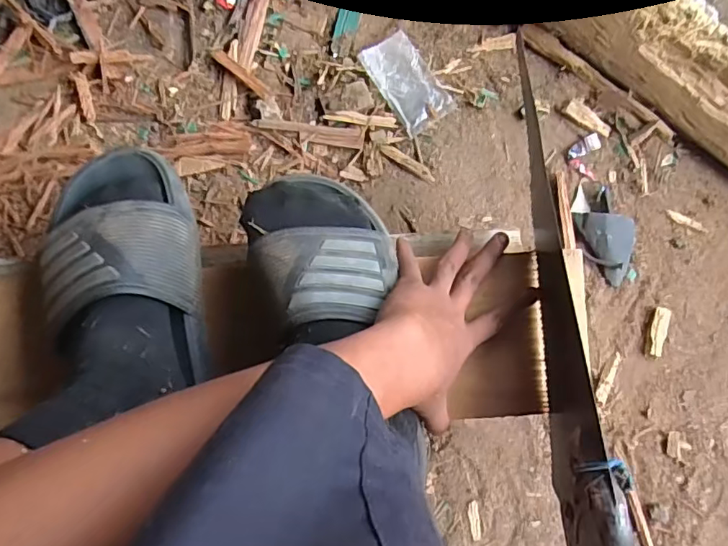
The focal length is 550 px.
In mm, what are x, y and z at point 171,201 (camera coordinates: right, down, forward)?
(-144, -54, 428)

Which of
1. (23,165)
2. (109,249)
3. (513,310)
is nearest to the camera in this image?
(109,249)

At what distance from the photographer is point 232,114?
1.869ft

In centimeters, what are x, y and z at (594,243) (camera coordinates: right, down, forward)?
(22.4, -2.9, 52.2)

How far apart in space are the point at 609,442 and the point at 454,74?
0.39 meters

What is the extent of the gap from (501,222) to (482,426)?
19.6 centimetres

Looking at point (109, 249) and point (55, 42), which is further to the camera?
point (55, 42)

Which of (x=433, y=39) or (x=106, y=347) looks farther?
(x=433, y=39)

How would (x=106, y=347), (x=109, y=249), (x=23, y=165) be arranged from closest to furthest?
(x=106, y=347), (x=109, y=249), (x=23, y=165)

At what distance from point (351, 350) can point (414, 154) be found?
0.32 metres

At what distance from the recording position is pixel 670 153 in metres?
0.53

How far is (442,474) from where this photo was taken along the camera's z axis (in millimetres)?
498

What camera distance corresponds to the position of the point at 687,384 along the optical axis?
1.638ft

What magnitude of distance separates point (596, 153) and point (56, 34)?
55.8 cm

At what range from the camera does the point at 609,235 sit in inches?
20.39

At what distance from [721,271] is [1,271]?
0.65m

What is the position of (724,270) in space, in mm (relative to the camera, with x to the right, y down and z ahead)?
(350, -2, 514)

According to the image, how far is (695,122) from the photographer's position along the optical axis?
0.52 metres

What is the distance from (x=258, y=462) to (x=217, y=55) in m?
0.51

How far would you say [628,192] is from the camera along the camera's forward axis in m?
0.54

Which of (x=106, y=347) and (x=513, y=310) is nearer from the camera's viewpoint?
(x=106, y=347)

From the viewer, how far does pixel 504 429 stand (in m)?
0.50

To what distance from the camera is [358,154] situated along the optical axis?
1.831 feet
